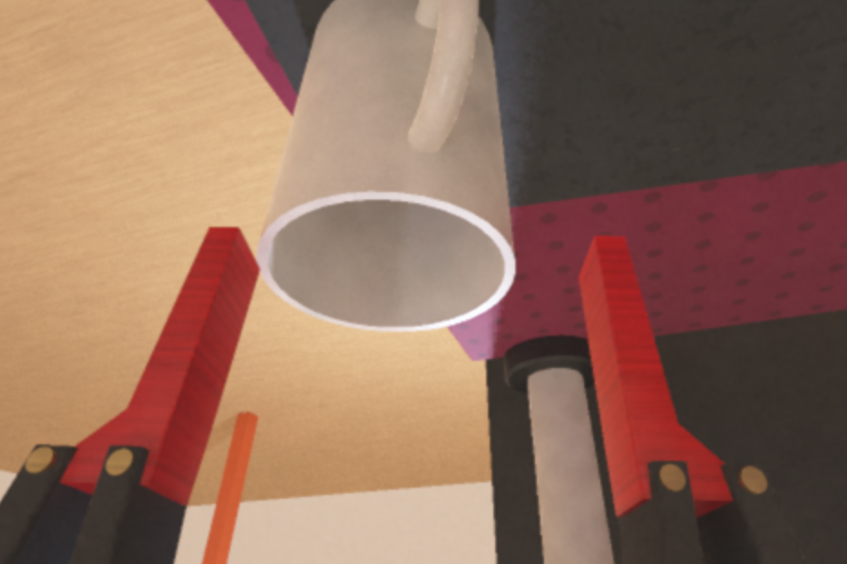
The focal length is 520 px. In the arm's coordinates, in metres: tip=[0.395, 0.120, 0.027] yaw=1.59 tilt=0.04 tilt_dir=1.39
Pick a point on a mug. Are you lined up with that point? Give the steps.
Mug: at (381, 158)
Going straight down, the gripper lands at: (425, 31)
Gap right in the picture ~ -0.010 m
Gap up in the picture ~ 0.021 m (measured parallel to the ground, though from here the point appears below the landing spot)
Picture right, in the arm's axes = (cos(yaw), sin(yaw)) = (cos(1.59), sin(1.59)) = (-0.019, 1.000)
Picture up, in the arm's axes = (-sin(yaw), cos(yaw)) = (-1.000, -0.019)
Move = gap right * picture right + gap up * picture up = -0.010 * (-0.019, 1.000) + 0.021 * (-1.000, -0.019) = (-0.021, -0.010) m
Target = tip + move = (0.395, 0.120) + (-0.021, -0.010) = (0.374, 0.110) m
Length of the move = sqrt((-0.021)**2 + (-0.010)**2) = 0.023 m
Lined up (within 0.02 m)? 0.023 >= 0.02, so no
